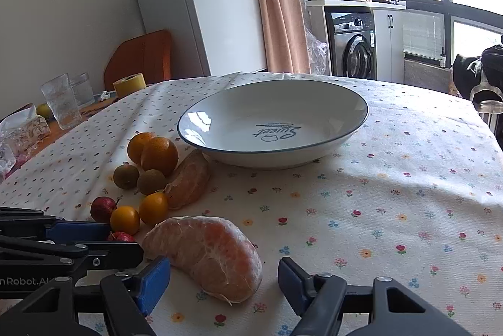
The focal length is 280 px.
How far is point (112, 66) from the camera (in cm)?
129.3
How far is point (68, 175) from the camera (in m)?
0.351
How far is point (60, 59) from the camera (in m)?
1.130
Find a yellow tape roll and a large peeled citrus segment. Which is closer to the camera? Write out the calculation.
Yellow tape roll: pixel (130, 85), depth ≈ 62.8 cm
Large peeled citrus segment: pixel (211, 257), depth ≈ 16.9 cm
Depths: 16.9 < 62.8
Answer: large peeled citrus segment
